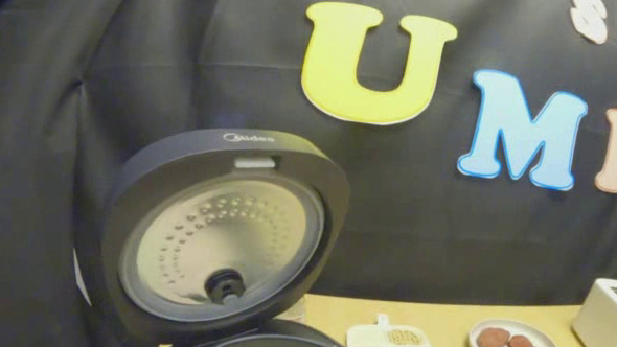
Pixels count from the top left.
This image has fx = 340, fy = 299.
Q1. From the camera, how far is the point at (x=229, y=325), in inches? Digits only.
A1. 14.3

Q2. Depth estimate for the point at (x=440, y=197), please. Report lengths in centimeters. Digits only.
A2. 78.9

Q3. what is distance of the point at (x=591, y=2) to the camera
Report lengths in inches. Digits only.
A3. 25.7

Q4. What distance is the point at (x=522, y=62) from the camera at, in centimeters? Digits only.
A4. 72.3

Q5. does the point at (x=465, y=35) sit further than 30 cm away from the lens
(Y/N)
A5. Y

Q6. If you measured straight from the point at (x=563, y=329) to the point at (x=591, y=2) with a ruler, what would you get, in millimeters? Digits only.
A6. 1179

